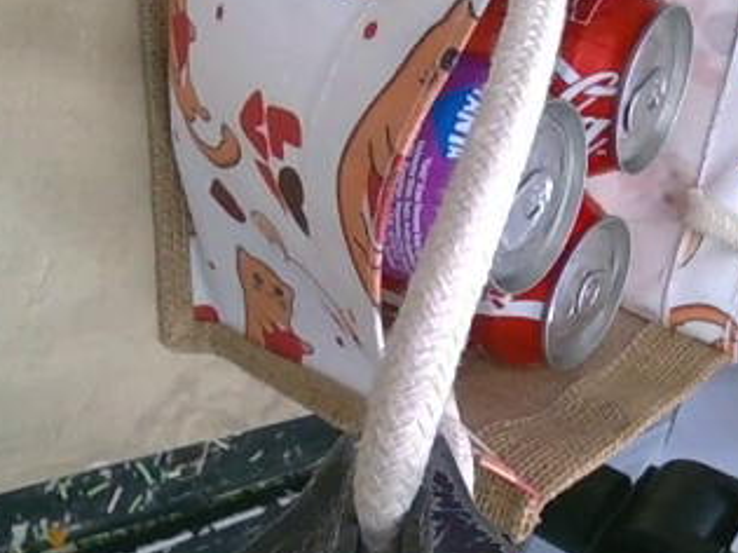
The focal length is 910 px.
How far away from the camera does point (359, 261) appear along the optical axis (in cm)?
18.9

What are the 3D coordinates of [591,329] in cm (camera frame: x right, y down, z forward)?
(7.6, 1.8, 30.7)

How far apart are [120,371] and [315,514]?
0.734 ft

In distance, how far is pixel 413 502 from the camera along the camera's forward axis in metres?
0.108

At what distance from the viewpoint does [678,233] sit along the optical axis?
0.316 metres

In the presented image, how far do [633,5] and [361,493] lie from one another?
200 millimetres

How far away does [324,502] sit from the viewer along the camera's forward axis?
0.110 m

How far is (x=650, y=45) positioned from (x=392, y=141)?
13.1 centimetres

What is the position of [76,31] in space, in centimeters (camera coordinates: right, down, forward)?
(-8.0, -6.7, 26.0)

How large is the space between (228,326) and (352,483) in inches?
8.19

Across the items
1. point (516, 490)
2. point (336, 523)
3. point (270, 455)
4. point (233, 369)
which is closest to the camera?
point (336, 523)

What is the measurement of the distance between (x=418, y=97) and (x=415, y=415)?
0.261 ft

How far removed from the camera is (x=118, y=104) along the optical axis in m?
0.277

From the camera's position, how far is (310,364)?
0.284 meters

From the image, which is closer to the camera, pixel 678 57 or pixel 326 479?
pixel 326 479

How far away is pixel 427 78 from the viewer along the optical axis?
6.58 inches

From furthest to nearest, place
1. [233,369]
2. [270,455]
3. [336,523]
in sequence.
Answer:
[270,455] > [233,369] > [336,523]

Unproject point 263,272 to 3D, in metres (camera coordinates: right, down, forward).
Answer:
(-0.031, -0.001, 0.280)

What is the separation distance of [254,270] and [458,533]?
195 mm

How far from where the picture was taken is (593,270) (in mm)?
293

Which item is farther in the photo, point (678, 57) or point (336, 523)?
point (678, 57)

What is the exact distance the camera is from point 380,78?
17.7cm

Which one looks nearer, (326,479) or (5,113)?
(326,479)
